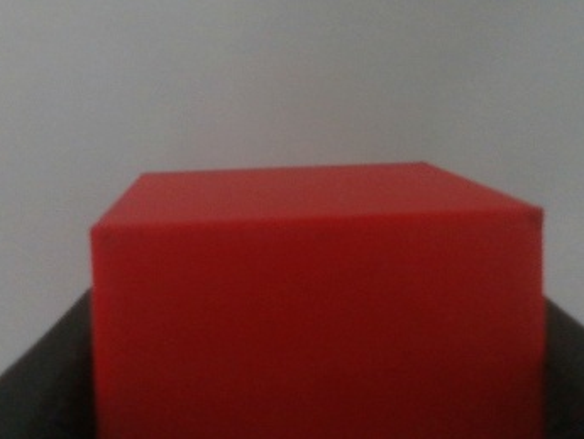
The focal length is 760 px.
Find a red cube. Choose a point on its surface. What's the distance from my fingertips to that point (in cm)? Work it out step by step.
Where the fingertips would meet: pixel (318, 329), depth ≈ 11.9 cm
Red cube: pixel (319, 302), depth ≈ 9.4 cm
Forward = object depth − fingertip depth = 9.4 − 11.9 = -2.5 cm
Right of the fingertips ≈ -0.1 cm
Down from the fingertips ≈ -0.9 cm
Straight-line distance = √(forward² + right² + down²) = √((-2.5)² + (-0.1)² + (-0.9)²) = 2.7 cm
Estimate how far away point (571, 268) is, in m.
0.18
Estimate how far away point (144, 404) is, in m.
0.09
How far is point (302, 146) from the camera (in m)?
0.17
